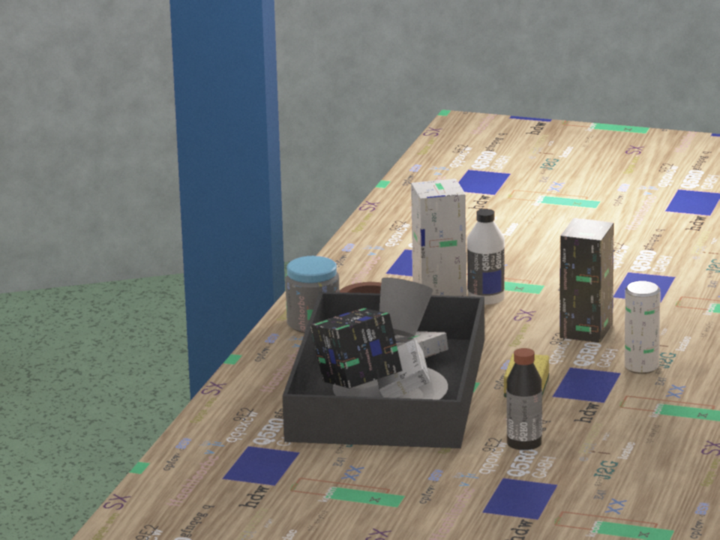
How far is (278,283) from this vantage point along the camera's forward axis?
578.1 cm

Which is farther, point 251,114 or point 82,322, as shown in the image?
point 82,322

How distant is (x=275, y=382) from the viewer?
14.655 feet

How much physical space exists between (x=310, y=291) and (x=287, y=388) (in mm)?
352

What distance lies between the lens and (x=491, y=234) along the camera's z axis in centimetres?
468.4

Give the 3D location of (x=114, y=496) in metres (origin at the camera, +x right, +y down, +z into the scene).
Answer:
(-0.347, 0.319, 4.134)

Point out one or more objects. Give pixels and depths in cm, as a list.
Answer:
- can [642, 327]: 442.9 cm

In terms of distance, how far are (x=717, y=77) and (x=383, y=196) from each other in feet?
7.592

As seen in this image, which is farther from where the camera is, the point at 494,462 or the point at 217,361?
the point at 217,361

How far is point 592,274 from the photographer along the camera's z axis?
4531 millimetres

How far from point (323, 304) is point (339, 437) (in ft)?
1.260

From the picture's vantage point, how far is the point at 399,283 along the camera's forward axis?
4468 millimetres

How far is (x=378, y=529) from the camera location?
4022 millimetres

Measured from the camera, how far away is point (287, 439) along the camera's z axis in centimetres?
427.6

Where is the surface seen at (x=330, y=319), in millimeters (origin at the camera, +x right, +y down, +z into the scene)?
(-44, 75, 4373)

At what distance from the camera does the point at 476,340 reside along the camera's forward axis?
4.447 meters

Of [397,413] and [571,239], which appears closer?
[397,413]

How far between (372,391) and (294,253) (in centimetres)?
281.3
